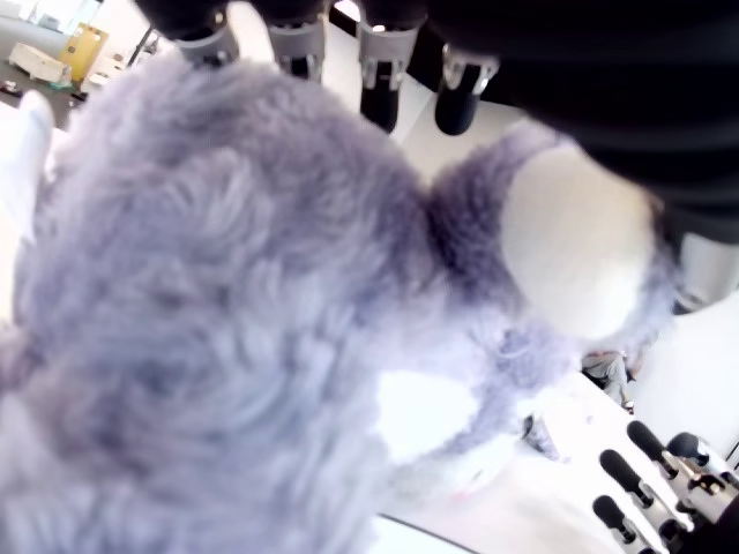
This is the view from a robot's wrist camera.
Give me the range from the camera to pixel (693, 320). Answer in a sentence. As far as I can tell, pixel (693, 320) is 10.3 ft from the camera.
